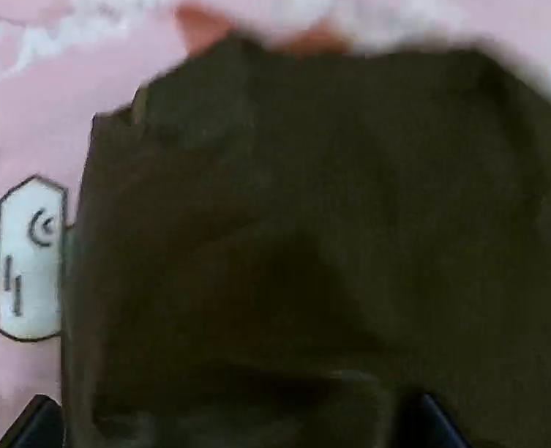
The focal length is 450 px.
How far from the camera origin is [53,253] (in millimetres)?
174

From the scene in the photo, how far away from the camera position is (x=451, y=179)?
18.2 centimetres

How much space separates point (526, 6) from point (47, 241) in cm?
42.4

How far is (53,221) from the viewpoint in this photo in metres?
0.18

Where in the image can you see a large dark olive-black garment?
(383, 222)

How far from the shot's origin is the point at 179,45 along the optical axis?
0.24 m

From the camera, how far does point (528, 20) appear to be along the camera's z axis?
13.01 inches

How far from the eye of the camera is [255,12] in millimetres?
261

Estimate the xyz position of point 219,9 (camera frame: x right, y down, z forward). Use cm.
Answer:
(-3.2, -13.4, 25.7)

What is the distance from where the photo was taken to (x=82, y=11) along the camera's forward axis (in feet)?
0.81

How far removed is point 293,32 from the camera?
0.26 meters

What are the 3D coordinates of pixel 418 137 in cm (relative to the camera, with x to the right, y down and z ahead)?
(6.3, -3.9, 19.0)
